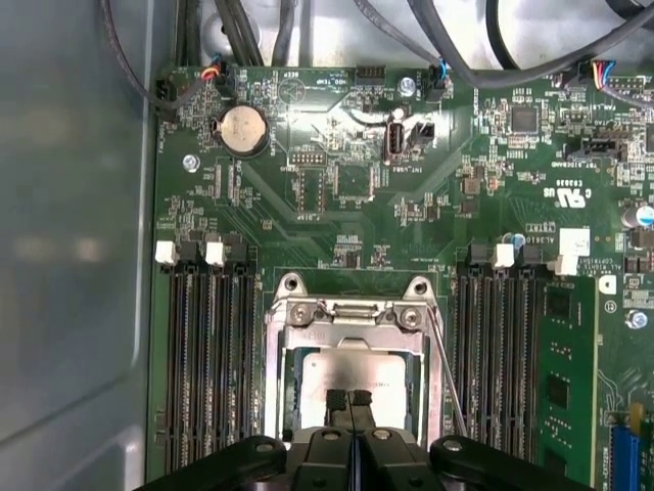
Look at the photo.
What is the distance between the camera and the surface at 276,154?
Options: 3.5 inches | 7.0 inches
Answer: 7.0 inches
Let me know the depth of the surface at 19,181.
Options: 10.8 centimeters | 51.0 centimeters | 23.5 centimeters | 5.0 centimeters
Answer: 10.8 centimeters
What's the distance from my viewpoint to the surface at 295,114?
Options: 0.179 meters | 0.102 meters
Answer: 0.179 meters
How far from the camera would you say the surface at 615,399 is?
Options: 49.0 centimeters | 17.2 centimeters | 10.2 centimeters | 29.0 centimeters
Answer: 17.2 centimeters
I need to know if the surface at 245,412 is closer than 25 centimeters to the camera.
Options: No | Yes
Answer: Yes
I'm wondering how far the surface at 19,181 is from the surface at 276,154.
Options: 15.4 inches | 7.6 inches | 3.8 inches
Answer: 3.8 inches
